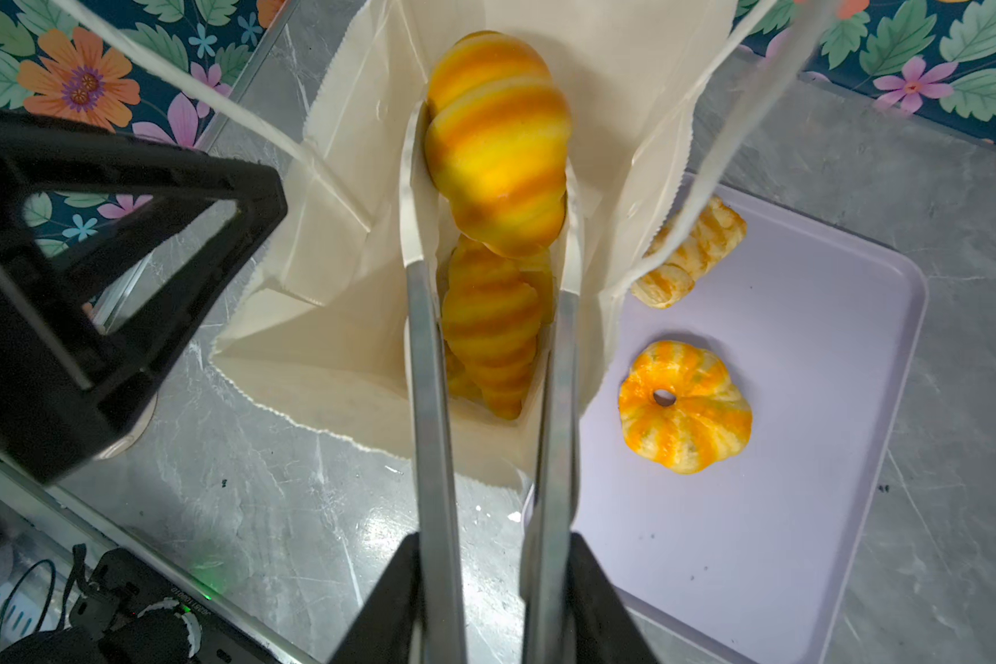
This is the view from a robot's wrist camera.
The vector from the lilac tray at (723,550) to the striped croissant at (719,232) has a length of 0.267 metres.
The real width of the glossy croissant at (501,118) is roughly 0.054 metres.
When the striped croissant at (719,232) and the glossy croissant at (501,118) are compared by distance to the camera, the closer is the glossy croissant.
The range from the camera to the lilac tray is 0.346 metres.
